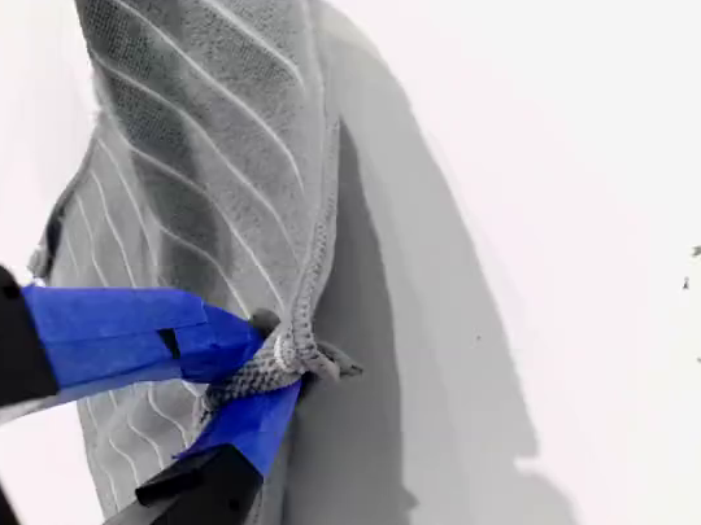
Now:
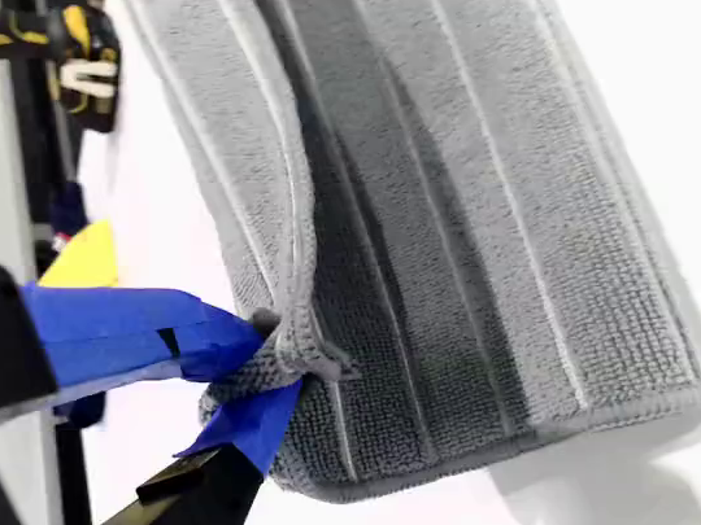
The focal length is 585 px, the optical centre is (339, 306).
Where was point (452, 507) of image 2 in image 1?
out of view
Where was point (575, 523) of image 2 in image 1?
out of view
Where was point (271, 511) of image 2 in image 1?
out of view
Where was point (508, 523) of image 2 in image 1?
out of view
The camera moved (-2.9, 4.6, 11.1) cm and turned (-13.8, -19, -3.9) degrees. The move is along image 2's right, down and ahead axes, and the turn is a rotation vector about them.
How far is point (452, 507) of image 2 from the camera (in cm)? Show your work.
In image 1: out of view, so can't triangulate
Estimated depth: about 20.2 cm
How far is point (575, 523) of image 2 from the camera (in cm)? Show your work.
In image 1: out of view, so can't triangulate
Estimated depth: about 16.7 cm
